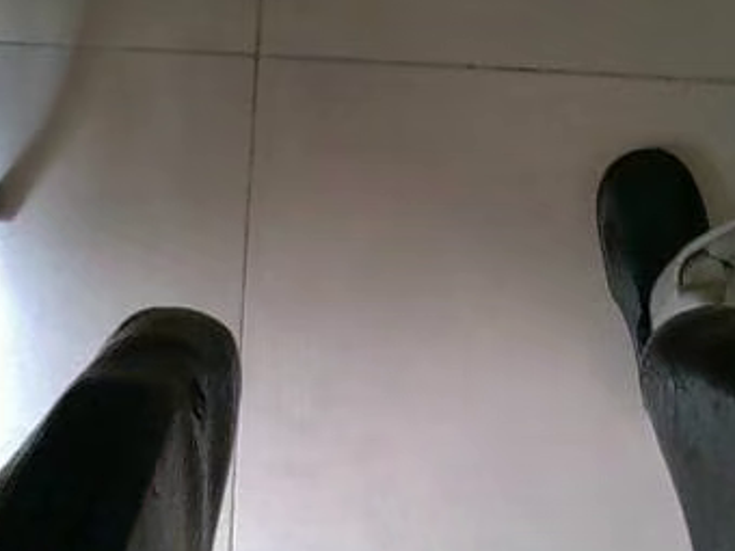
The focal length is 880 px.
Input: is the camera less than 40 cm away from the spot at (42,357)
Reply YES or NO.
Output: NO
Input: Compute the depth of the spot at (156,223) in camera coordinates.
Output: about 70.8 cm
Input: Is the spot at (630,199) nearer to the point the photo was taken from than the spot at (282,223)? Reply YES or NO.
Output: YES
